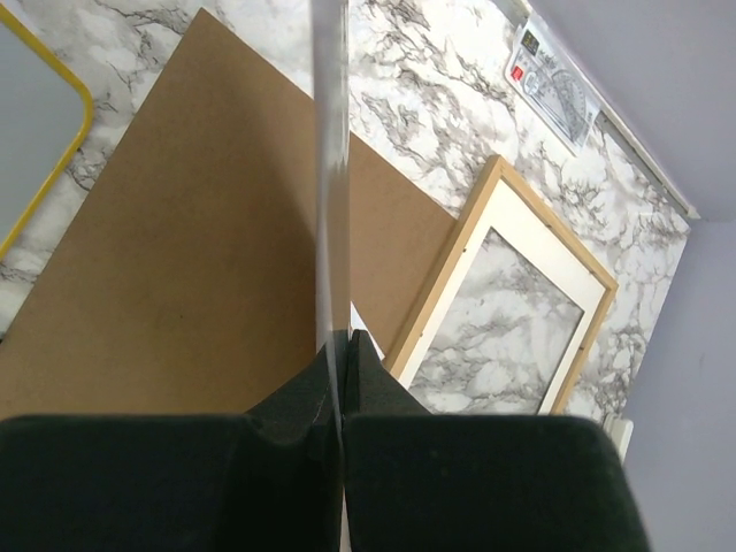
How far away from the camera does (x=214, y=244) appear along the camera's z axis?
35.6 cm

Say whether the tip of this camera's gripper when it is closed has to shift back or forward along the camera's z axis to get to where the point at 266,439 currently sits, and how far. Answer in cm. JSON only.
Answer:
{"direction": "back", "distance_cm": 10.6}

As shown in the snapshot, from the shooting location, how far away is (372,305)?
45.2cm

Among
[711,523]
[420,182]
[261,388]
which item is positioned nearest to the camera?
[261,388]

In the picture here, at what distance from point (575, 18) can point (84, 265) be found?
1.764 ft

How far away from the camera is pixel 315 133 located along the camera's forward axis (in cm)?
38.3

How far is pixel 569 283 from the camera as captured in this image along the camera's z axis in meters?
0.634

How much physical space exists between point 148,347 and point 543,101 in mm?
494

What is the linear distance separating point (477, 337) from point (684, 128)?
0.405 metres

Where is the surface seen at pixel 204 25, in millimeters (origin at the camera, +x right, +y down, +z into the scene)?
(-121, -184, 322)

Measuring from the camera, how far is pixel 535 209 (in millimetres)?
556

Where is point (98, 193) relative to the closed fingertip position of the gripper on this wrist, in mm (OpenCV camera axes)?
(-181, -79, 157)

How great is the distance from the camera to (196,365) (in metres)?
0.366

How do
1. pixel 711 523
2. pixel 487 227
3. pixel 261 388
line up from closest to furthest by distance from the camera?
pixel 261 388
pixel 487 227
pixel 711 523

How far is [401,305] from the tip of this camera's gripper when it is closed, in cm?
32.6

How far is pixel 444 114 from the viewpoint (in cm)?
45.7

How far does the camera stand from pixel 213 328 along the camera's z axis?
0.368 meters

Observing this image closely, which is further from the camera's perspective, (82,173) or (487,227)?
(487,227)

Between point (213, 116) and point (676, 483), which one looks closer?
point (213, 116)

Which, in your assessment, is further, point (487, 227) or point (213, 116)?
point (487, 227)

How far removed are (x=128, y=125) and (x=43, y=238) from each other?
0.094 meters

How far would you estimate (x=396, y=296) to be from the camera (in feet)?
1.528

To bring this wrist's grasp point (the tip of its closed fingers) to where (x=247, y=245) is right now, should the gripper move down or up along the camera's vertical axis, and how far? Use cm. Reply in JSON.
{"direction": "up", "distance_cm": 4.8}

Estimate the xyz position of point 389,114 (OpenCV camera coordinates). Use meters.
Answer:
(0.016, -0.156, 0.420)

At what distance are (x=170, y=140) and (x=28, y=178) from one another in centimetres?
9.1

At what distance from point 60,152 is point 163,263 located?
3.82 inches

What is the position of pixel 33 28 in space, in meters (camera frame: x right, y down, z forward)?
(-0.206, -0.154, 0.272)
